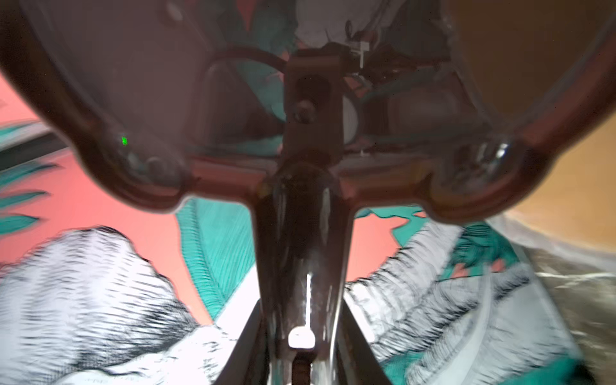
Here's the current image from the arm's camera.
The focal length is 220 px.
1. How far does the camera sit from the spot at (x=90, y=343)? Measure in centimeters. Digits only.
34.1
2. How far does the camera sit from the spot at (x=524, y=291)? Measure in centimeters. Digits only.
40.3
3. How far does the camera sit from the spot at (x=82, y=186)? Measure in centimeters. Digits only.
39.5
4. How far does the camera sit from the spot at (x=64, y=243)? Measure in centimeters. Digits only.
37.2
